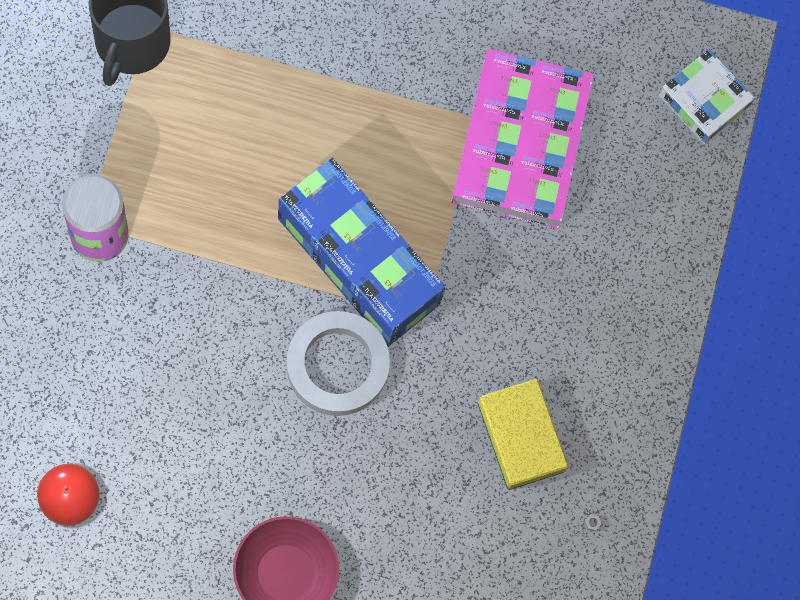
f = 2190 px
Relative to the camera, pixel (95, 207) sits at a depth of 238 centimeters.
The distance from the mug located at (130, 35) to the sponge located at (522, 434) is 65 centimeters.
The camera is separated from the sponge located at (522, 434) by 244 centimeters.
The scene depth at the mug located at (130, 35) is 256 centimeters.
